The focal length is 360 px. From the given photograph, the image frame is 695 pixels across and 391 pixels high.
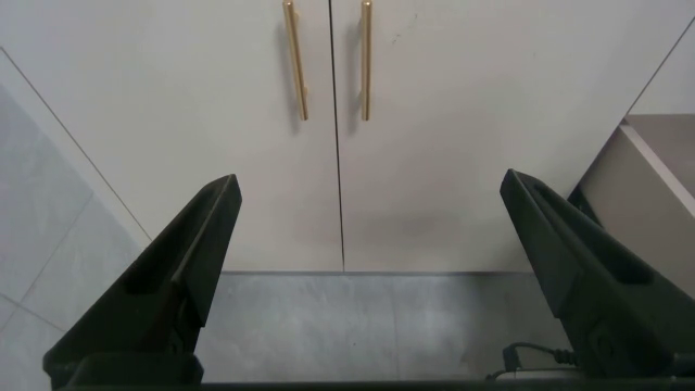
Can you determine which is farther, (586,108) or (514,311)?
(514,311)

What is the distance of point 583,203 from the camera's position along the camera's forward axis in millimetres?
581

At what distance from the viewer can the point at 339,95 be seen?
436 mm

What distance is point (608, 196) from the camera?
1.703ft

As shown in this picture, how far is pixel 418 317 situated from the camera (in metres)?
0.812

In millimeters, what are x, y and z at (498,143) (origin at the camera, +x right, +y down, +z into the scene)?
(214, -77, 494)

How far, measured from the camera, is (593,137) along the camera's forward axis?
0.486m

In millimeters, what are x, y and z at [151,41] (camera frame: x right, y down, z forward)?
(-213, -173, 388)

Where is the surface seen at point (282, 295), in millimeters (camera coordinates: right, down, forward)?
(-148, 230, 846)

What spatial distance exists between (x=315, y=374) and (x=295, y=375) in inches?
1.61

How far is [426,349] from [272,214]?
1.478ft

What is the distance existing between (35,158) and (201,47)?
30.5 centimetres

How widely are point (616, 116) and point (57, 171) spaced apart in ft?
2.567

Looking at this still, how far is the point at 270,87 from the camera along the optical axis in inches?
16.90

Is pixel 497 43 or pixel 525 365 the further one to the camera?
pixel 525 365

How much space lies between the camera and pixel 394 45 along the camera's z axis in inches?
15.27

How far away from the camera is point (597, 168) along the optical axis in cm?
54.3

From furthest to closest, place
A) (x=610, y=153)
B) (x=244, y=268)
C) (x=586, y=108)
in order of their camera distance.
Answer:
(x=244, y=268), (x=610, y=153), (x=586, y=108)

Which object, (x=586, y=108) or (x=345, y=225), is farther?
(x=345, y=225)

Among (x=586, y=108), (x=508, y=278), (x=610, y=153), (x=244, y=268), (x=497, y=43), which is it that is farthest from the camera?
(x=508, y=278)

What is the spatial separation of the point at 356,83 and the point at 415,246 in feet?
1.230

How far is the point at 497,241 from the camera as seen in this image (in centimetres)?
67.9

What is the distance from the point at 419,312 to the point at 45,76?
777 millimetres
